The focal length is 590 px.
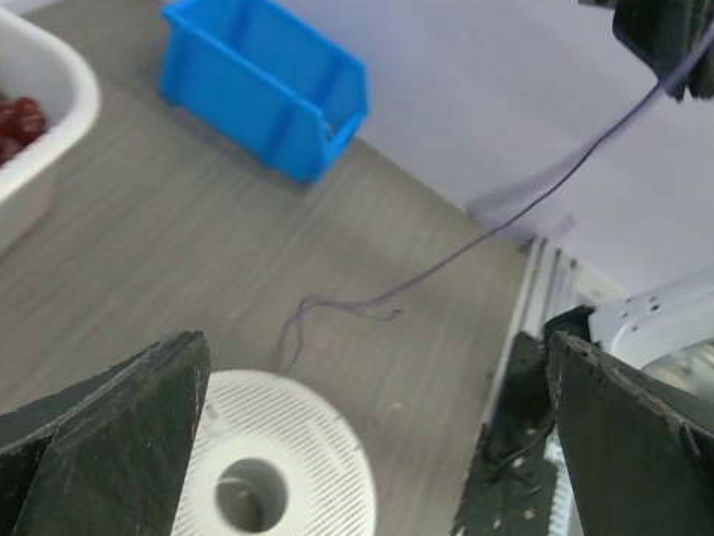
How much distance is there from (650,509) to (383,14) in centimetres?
78.9

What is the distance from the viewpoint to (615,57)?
707 millimetres

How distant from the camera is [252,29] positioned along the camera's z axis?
30.38 inches

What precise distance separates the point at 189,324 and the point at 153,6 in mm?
500

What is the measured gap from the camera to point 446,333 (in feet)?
2.308

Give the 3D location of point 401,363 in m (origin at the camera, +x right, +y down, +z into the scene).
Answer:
(0.050, 0.105, 0.648)

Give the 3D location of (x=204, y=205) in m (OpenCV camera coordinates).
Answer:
(-0.167, -0.068, 0.656)

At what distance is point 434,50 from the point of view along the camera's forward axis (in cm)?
78.6

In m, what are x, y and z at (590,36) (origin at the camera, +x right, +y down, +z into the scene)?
(0.287, -0.284, 0.703)

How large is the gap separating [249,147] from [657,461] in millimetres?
691

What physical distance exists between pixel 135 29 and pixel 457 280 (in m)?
0.532

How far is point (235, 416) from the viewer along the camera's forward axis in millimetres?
460

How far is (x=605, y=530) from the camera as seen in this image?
10.8 centimetres

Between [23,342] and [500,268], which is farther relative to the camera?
[500,268]

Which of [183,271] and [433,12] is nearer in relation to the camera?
[183,271]

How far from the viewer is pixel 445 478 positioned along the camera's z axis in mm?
586

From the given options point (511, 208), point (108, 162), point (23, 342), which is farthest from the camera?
point (511, 208)

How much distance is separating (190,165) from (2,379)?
1.012 ft

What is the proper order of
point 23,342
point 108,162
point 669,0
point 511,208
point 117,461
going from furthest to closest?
1. point 511,208
2. point 108,162
3. point 23,342
4. point 669,0
5. point 117,461

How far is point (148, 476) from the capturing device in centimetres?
11.4

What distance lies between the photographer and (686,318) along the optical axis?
505mm

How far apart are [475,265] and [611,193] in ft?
0.743

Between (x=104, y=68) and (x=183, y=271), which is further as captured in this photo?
(x=104, y=68)
